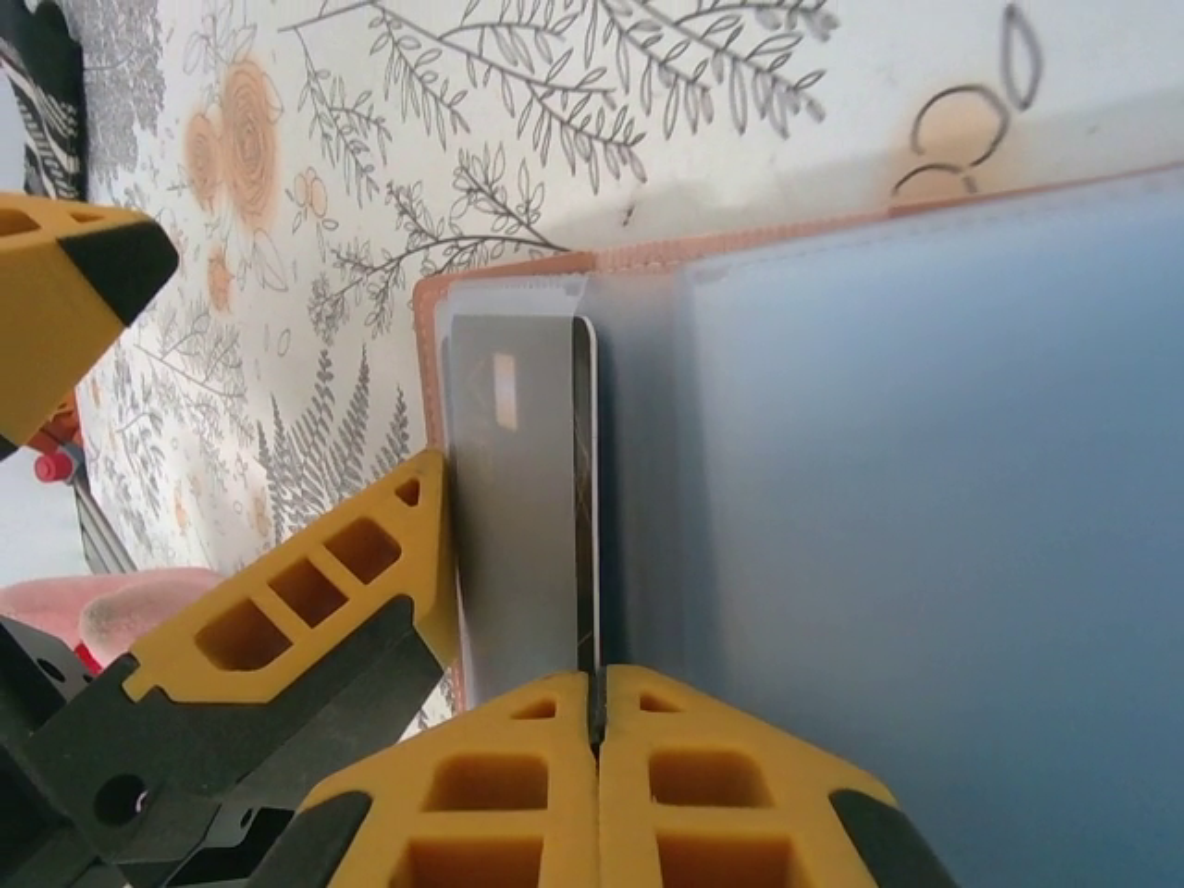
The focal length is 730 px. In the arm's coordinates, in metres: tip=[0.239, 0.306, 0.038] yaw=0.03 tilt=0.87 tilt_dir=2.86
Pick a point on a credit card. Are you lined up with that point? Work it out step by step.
Credit card: at (587, 481)
Spot straight below the gripper: (674, 669)
Offset right in the picture ≈ -0.012 m
Offset up in the picture ≈ 0.026 m
Picture right, in the arm's axes = (cos(yaw), sin(yaw)) = (cos(0.03), sin(0.03)) = (1.000, 0.030)
Picture up, in the arm's axes = (-sin(yaw), cos(yaw)) = (-0.030, 1.000)
Move = offset right · picture right + offset up · picture up = -0.012 · (1.000, 0.030) + 0.026 · (-0.030, 1.000) = (-0.013, 0.026) m
Target = tip + move = (0.239, 0.306) + (-0.013, 0.026) = (0.226, 0.332) m
Distance to move = √((-0.013)² + 0.026²) = 0.029 m
Lined up (within 0.02 m)? 0.029 ≥ 0.02, so no
